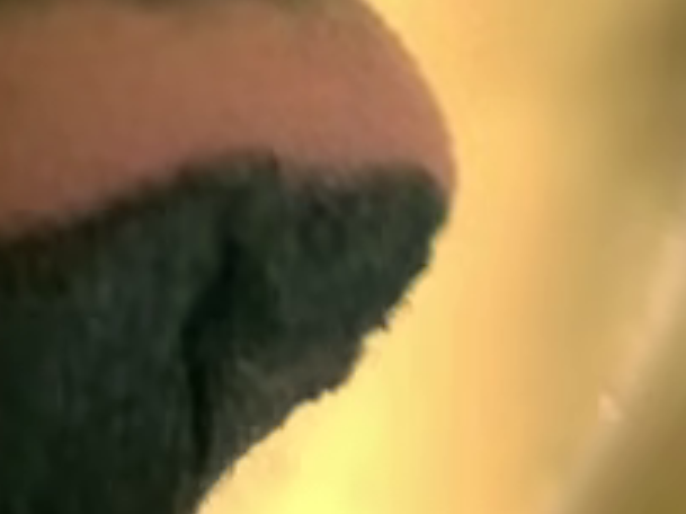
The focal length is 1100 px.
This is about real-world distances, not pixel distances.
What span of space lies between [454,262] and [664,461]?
0.040 meters

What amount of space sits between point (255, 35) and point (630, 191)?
49 millimetres

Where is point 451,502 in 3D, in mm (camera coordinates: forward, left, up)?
(125, -10, -26)

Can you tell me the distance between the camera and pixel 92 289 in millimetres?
70

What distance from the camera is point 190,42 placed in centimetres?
7.6

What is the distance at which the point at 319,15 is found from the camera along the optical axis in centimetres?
8.3

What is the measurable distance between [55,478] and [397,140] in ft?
0.122

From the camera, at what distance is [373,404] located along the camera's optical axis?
0.111 metres

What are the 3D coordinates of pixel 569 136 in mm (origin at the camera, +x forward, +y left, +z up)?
(107, -20, 11)

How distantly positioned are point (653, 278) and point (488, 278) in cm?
2.1

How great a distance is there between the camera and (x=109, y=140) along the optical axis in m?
0.073

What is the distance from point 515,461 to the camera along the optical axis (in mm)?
127

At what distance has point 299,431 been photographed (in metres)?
0.107

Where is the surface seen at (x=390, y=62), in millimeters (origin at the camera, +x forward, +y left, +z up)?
(89, -3, 15)

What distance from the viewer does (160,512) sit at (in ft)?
0.254

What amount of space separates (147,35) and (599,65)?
4.7 cm

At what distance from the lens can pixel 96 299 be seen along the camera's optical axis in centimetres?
7.0
